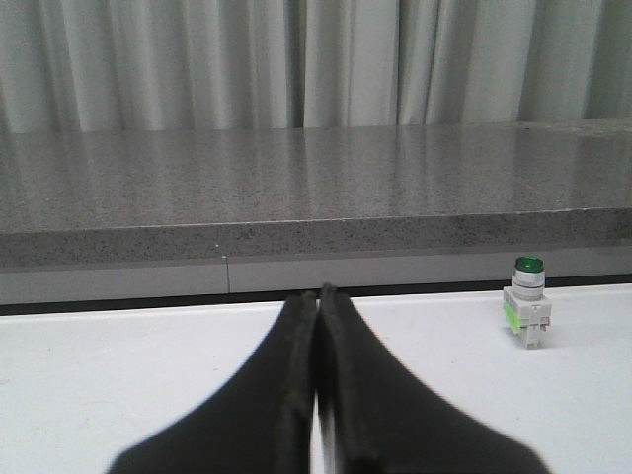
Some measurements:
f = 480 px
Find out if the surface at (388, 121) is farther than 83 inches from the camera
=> Nope
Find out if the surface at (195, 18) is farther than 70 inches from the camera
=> Nope
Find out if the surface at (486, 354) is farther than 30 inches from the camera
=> Nope
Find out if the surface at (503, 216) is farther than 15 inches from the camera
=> Yep
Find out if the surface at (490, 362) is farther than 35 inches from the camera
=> Nope
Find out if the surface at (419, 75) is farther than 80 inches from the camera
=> Nope
